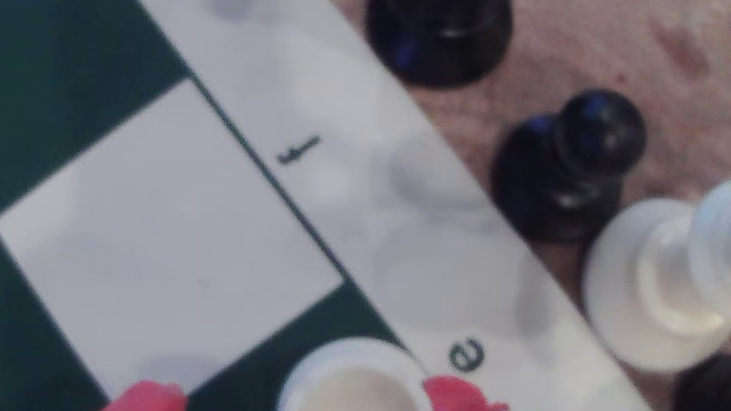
what depth is the spot at pixel (469, 155) at
I need it in millimeters.
=> 137
What distance separates the spot at pixel (80, 212) from the camera? I need it in millimeters.
=> 132
what is distance of the spot at pixel (495, 351) to the camera
I need it in millimeters.
=> 130
Is the spot at pixel (162, 274) nearer than 93 mm to the camera or not? (Y/N)
=> N
How far from the camera would you say the spot at pixel (418, 246) is? I need it in millimeters.
=> 133
What depth would a depth sensor at the camera report for the spot at pixel (79, 400)? I need it in millimeters.
=> 126
camera to the spot at pixel (440, 195) distance pls
I need it in millimeters.
=> 134
